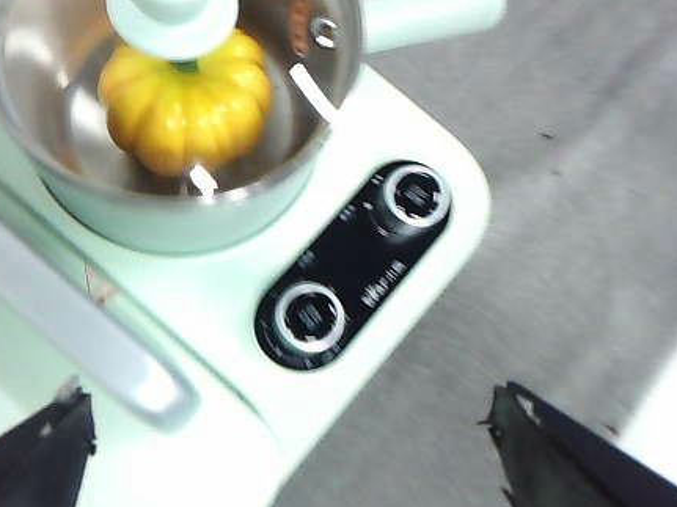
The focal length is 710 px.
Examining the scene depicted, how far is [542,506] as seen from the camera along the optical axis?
10.5 centimetres

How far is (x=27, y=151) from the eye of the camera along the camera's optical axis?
0.865 feet

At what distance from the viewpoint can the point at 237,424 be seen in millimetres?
312

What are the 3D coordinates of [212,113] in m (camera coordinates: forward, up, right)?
(0.319, 0.063, -0.057)

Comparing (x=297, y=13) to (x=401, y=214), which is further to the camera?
(x=401, y=214)

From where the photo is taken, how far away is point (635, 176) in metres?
0.48

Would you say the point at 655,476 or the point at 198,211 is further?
the point at 198,211

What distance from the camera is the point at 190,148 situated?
1.053ft

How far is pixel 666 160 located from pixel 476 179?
16.6 centimetres

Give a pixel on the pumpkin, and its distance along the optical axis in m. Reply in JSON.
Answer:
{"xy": [186, 104], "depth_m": 0.315}

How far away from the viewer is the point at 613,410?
43.6 centimetres

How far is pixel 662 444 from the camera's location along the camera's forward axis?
43.6cm

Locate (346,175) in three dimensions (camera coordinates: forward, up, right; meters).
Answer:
(0.381, 0.042, 0.004)

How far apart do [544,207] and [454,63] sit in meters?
0.11

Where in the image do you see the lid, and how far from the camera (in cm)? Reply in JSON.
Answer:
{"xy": [168, 10], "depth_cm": 25.5}

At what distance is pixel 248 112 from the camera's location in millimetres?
323

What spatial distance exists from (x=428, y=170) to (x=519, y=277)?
116mm

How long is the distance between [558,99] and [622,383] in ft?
0.61

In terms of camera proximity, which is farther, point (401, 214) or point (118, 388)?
point (401, 214)
